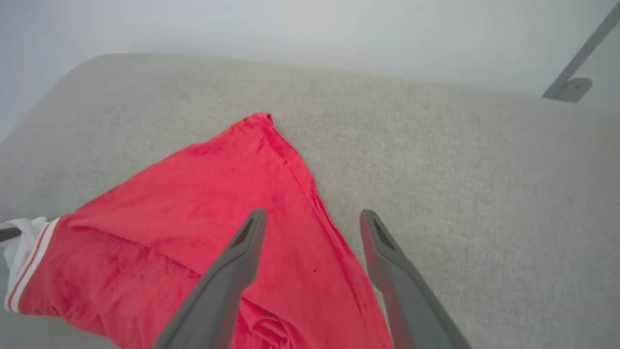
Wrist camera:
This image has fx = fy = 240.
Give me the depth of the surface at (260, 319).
7.4 in.
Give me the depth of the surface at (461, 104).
11.5 in.
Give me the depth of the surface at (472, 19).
14.1 in.
